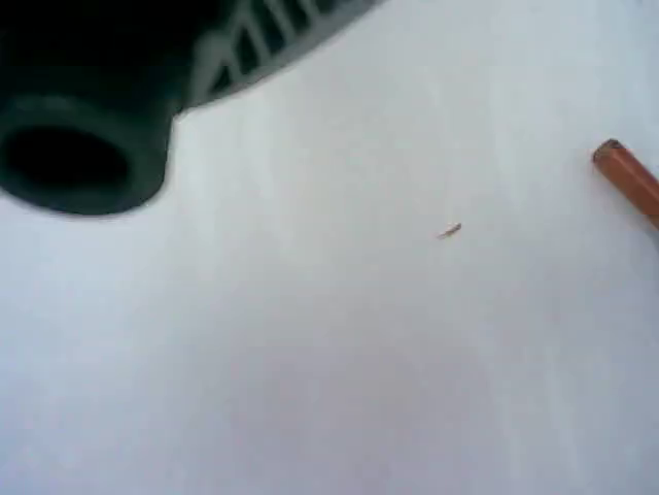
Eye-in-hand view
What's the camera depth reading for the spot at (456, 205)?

Roughly 0.225 metres.

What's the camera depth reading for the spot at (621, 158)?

Roughly 0.202 metres.

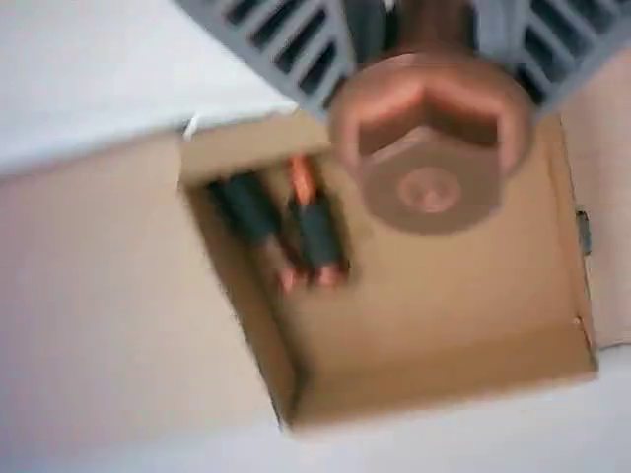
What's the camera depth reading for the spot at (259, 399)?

Roughly 0.348 metres.

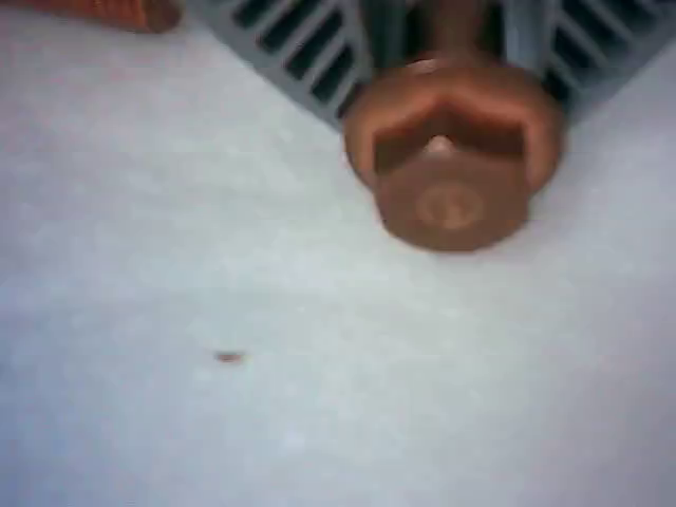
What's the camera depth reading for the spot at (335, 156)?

Roughly 0.100 metres.

